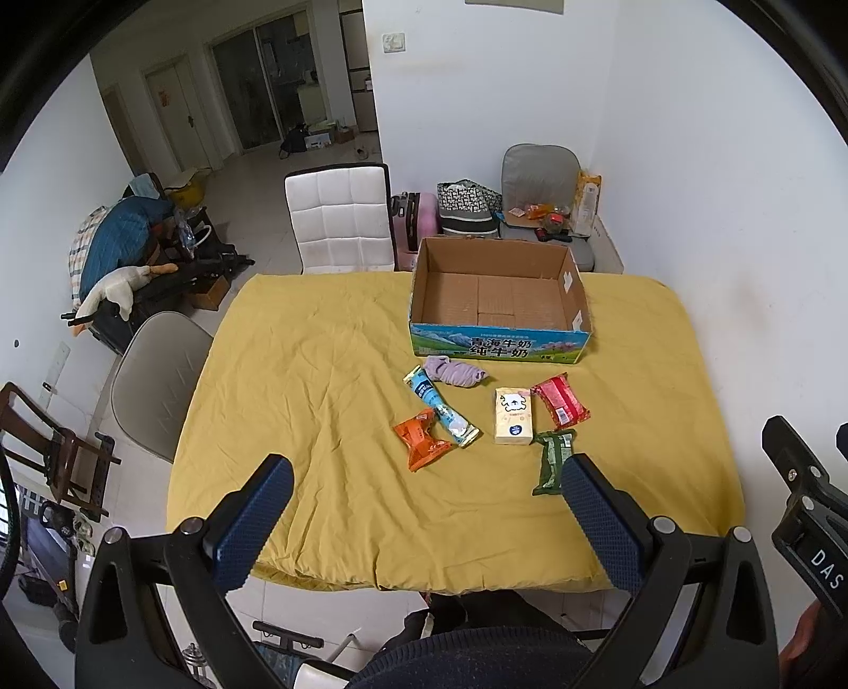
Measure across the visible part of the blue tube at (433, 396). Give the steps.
Real span ≈ 17.5 cm
Edge pixels: (412, 371), (471, 441)
Span in pixels = √((471 - 412)² + (441 - 371)²) = 92 px
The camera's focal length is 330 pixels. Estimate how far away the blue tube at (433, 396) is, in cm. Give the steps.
Distance from the camera = focal length × real span / span in pixels = 330 × 17.5 / 92 = 62.8 cm
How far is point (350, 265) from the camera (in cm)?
125.7
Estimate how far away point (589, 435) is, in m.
0.540
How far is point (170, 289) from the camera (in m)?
1.513
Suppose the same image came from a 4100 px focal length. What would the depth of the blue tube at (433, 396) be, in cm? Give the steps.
Distance from the camera = focal length × real span / span in pixels = 4100 × 17.5 / 92 = 779.9 cm
